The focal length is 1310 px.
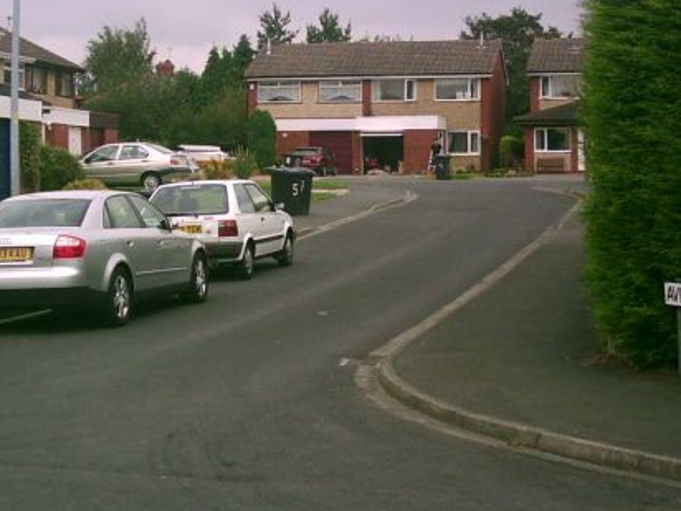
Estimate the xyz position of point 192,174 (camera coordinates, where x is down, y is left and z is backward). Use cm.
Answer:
(-288, 526, -4641)

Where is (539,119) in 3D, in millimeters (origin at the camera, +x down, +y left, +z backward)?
(-6814, -10008, -65853)

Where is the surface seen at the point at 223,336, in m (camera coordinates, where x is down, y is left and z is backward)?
(0.93, 1.33, -14.96)

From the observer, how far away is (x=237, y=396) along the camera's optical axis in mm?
11089

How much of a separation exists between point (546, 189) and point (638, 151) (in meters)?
37.3

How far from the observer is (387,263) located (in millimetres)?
24008

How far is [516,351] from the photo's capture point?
1292cm

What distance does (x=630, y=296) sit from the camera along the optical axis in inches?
453

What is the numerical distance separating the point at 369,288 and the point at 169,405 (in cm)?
974

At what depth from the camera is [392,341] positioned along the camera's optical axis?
576 inches

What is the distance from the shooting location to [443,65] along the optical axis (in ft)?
243

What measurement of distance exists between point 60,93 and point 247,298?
53.8 metres

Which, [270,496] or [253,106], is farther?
[253,106]

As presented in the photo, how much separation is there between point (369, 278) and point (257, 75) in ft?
183

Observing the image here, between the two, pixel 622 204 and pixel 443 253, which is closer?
pixel 622 204

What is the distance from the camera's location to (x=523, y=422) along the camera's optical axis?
374 inches

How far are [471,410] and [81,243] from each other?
6514 millimetres

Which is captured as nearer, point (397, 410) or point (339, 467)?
point (339, 467)

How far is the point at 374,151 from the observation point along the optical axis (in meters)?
75.2

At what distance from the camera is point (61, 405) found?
34.6 ft

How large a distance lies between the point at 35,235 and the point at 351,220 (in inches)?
794

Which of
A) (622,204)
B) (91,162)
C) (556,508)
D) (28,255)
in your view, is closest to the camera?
(556,508)

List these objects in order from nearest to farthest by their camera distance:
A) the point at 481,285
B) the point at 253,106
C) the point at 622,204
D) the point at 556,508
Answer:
the point at 556,508 → the point at 622,204 → the point at 481,285 → the point at 253,106
